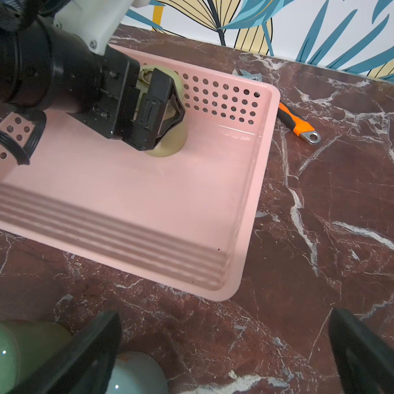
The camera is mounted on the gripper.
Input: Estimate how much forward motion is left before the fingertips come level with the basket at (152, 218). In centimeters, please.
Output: 18.0 centimeters
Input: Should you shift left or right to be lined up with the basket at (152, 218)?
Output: left
